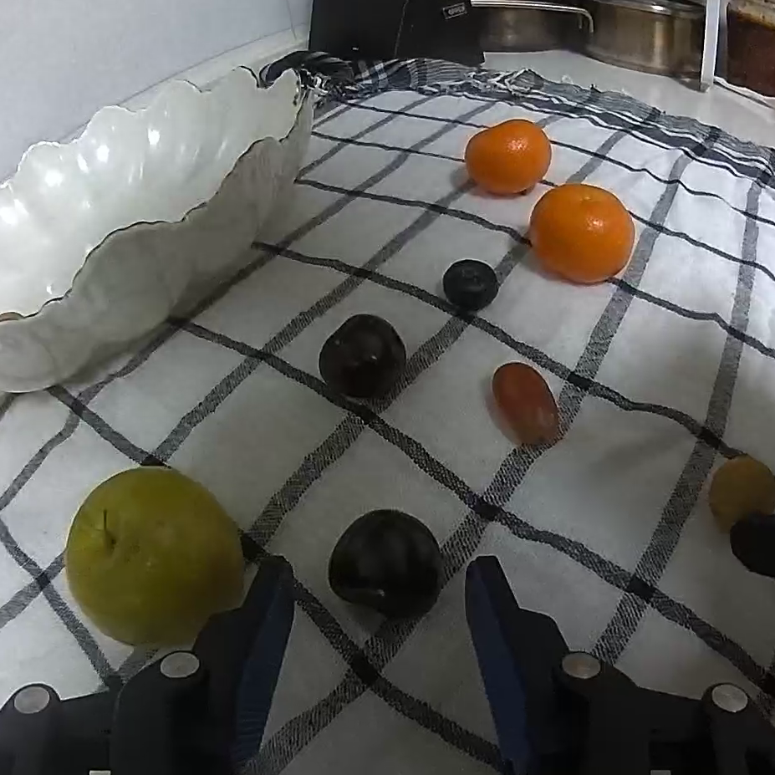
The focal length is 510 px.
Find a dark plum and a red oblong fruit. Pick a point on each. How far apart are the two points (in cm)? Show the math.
Dark plum: at (385, 565), depth ≈ 11.9 cm
Red oblong fruit: at (525, 402), depth ≈ 15.1 cm
Offset in the image plane ≈ 5.9 cm
Depth offset = 15.1 - 11.9 = 3.2 cm
Straight-line distance = sqrt(offset in the image plane^2 + depth offset^2) = sqrt(5.9^2 + 3.2^2) = 6.7 cm
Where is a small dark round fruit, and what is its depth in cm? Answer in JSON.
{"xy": [471, 285], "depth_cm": 18.8}
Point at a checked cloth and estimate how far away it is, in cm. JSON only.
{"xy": [678, 373], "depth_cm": 16.3}
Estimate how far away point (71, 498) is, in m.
0.17
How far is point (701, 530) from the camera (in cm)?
12.9
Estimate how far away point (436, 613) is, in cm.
13.0
